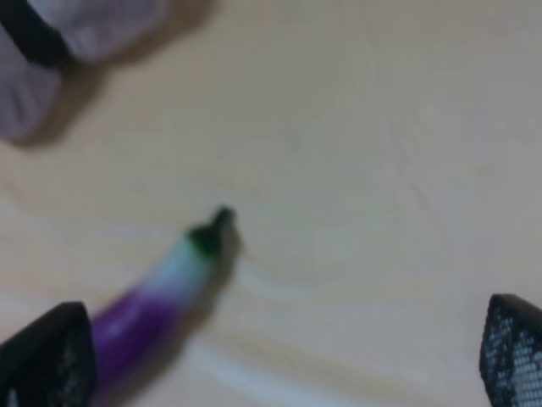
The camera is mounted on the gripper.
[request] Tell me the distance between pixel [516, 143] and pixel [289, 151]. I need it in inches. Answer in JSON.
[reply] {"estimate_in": 6.2}
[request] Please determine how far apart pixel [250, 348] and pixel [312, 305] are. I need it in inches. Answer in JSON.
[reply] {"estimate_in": 2.0}
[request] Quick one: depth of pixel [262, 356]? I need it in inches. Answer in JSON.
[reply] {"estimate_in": 13.9}
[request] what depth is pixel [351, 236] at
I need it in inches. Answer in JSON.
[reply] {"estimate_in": 14.3}
